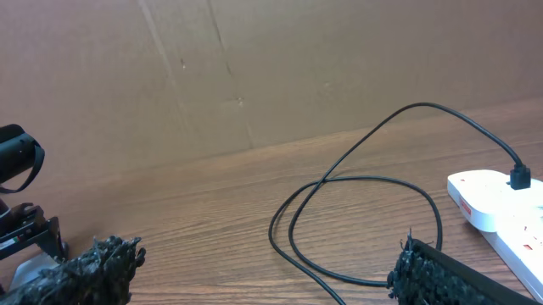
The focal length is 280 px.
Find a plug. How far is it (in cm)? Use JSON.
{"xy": [521, 176], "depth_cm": 25.6}
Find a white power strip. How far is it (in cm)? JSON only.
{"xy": [502, 210], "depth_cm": 25.6}
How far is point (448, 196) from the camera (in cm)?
35.8
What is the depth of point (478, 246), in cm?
28.4
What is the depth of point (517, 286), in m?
0.241
